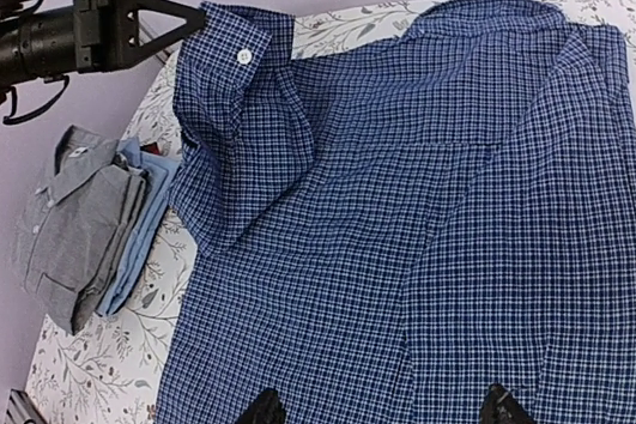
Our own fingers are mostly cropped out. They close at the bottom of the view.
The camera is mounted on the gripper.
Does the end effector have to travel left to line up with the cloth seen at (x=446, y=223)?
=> no
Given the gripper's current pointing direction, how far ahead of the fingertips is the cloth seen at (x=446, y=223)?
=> 21.4 cm
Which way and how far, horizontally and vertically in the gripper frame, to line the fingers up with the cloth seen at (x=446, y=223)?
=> right: 5.4 cm, then down: 6.6 cm
